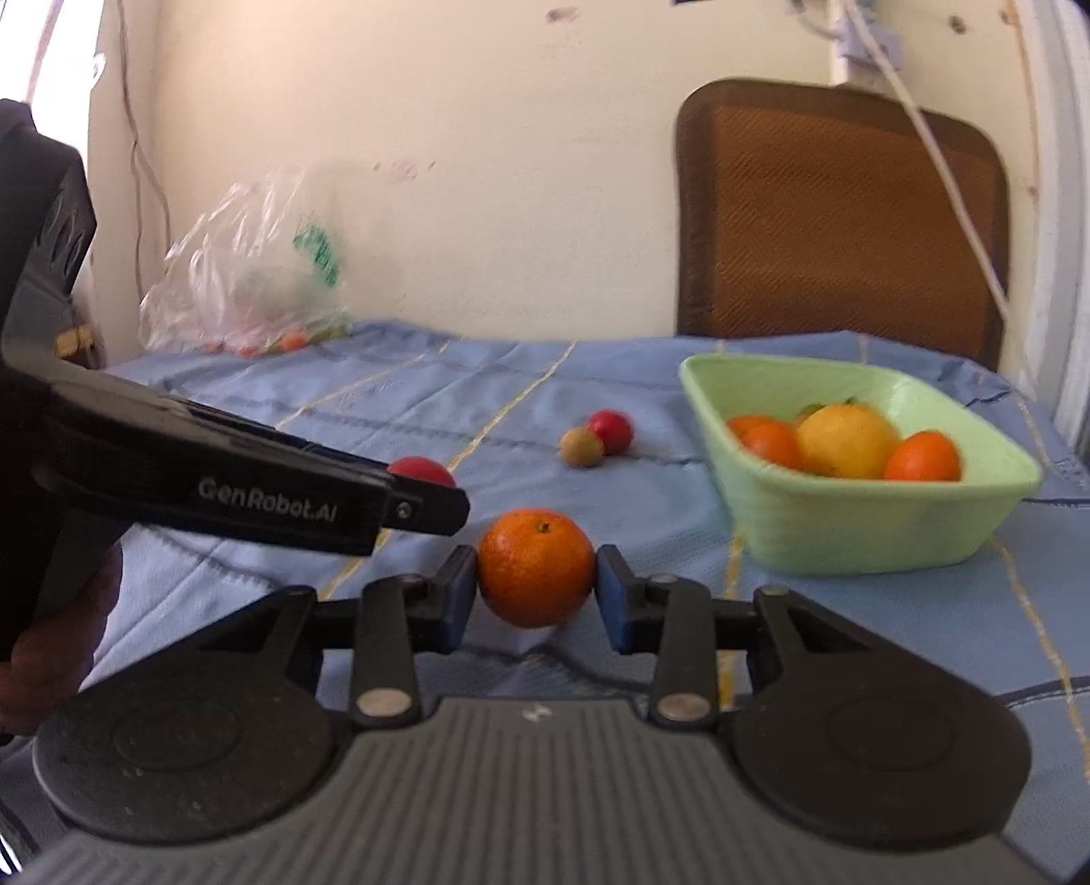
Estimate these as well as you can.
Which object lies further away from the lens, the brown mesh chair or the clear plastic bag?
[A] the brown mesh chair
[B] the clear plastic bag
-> B
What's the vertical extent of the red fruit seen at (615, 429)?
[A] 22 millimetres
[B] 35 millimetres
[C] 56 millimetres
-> A
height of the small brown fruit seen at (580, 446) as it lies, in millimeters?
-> 19 millimetres
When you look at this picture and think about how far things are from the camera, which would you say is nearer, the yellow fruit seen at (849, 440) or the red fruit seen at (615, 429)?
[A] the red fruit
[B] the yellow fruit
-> B
